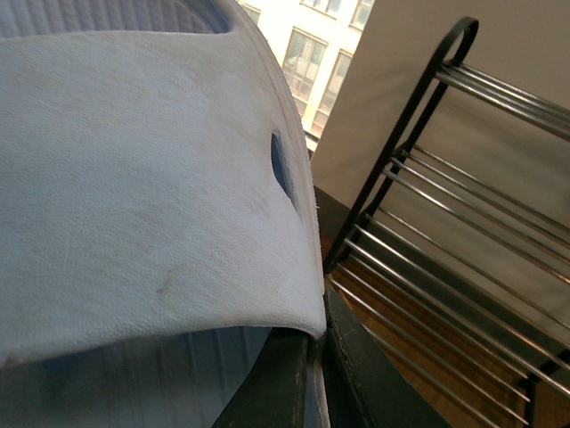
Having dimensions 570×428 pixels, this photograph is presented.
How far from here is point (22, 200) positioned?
0.200 ft

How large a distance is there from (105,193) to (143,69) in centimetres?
2.9

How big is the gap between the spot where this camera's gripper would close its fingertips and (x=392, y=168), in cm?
52.5

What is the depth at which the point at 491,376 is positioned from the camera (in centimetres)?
59.3

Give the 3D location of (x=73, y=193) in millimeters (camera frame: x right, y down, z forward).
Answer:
(-37, -4, 62)

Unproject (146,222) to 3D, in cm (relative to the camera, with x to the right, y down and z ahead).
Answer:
(-2.4, 0.1, 6.2)

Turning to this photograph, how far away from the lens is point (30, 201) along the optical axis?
61mm

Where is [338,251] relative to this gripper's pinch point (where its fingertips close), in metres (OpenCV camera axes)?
(0.088, 0.036, 0.538)

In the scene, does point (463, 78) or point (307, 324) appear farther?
point (463, 78)

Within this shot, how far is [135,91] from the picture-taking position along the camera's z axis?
7.1 cm

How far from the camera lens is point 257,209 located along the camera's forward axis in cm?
7.4

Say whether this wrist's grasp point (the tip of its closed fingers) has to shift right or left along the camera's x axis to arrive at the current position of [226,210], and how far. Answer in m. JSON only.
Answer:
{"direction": "left", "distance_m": 0.019}

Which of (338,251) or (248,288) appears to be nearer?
(248,288)

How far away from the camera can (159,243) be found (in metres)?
0.062

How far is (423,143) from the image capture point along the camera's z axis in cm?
55.1

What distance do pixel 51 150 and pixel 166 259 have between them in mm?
29

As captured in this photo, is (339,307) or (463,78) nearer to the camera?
(339,307)

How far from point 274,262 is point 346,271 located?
1.858 feet

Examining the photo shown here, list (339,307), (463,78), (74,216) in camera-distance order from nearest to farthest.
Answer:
(74,216), (339,307), (463,78)

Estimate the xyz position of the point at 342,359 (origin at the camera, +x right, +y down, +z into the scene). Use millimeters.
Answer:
(12, 29, 72)

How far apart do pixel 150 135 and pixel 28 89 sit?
2.4cm

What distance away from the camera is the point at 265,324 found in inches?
2.66

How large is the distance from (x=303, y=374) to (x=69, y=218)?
0.166ft

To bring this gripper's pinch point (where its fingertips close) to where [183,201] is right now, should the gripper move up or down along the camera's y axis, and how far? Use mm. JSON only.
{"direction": "up", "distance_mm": 25}

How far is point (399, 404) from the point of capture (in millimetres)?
64

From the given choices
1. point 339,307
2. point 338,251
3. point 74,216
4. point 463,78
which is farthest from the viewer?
point 338,251

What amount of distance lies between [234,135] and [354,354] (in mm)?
53
